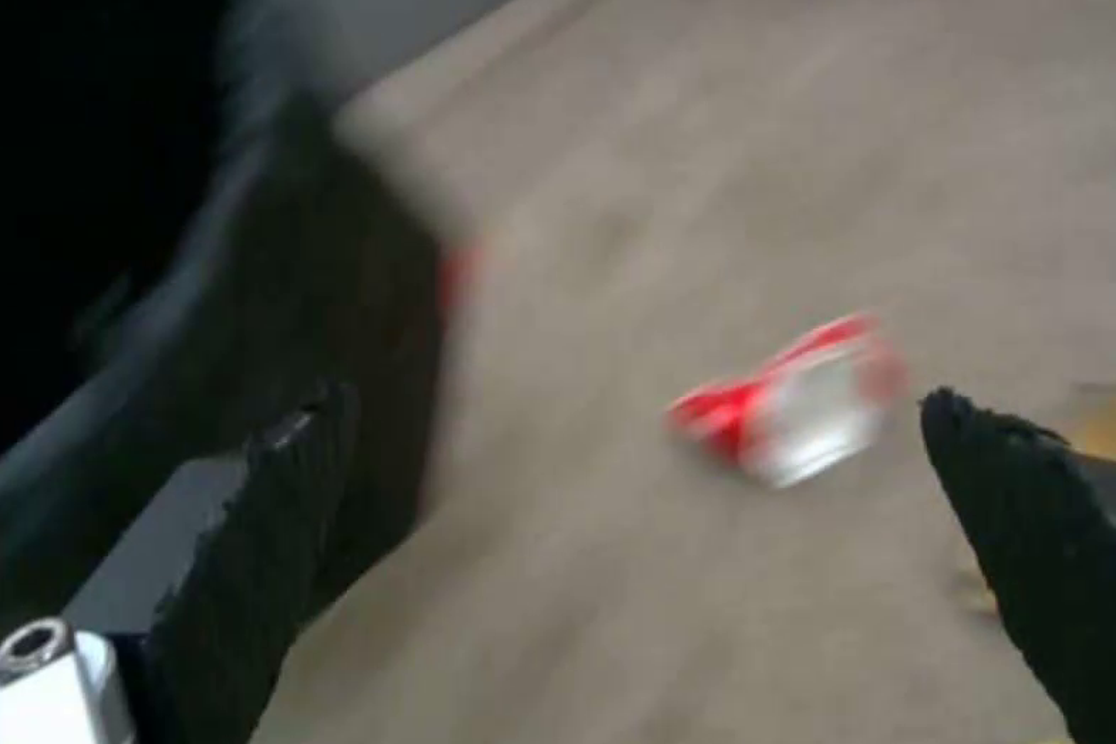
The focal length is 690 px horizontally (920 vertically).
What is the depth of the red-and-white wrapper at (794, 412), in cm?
57.9
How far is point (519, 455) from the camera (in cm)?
56.4
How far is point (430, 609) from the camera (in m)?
0.500
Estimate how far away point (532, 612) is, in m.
0.492
